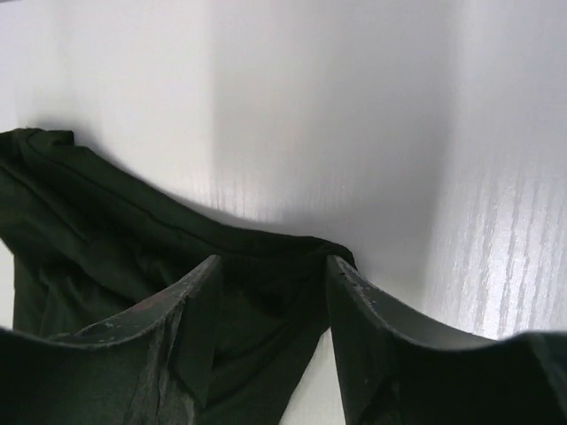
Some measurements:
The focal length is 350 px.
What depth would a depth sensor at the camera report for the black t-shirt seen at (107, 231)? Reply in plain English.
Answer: The black t-shirt seen at (107, 231) sits about 7.6 inches away.
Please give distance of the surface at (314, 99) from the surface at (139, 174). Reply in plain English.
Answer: About 4.2 inches, straight-line.
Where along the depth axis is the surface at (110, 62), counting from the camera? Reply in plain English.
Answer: Roughly 7.3 inches.
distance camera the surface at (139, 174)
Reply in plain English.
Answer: Approximately 7.7 inches.
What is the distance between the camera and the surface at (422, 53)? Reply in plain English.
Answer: It's about 5.1 inches away.
